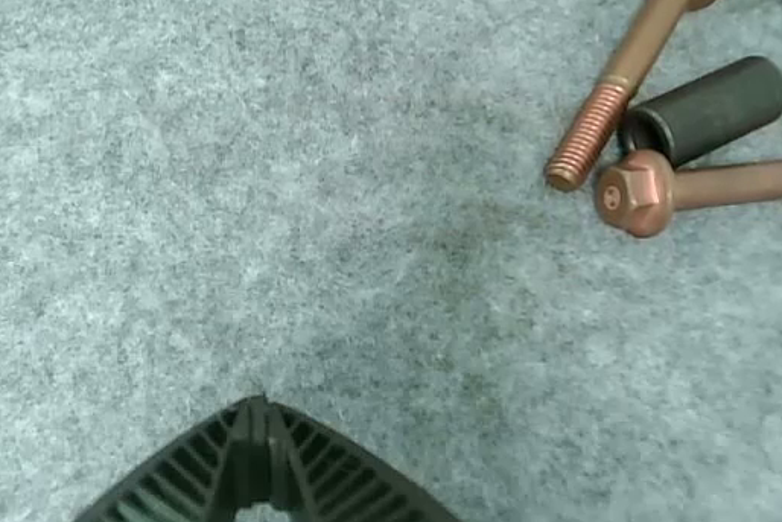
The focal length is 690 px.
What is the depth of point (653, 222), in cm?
15.9
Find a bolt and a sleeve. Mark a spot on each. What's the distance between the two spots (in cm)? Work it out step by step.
Bolt: pixel (630, 66), depth ≈ 17.4 cm
Sleeve: pixel (708, 111), depth ≈ 16.2 cm
Gap across the image ≈ 1.9 cm
Depth gap = 17.4 − 16.2 = 1.2 cm
Straight-line distance = √(gap across the image² + depth gap²) = √(1.9² + 1.2²) = 2.2 cm
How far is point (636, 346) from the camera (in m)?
0.162
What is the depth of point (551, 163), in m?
0.170
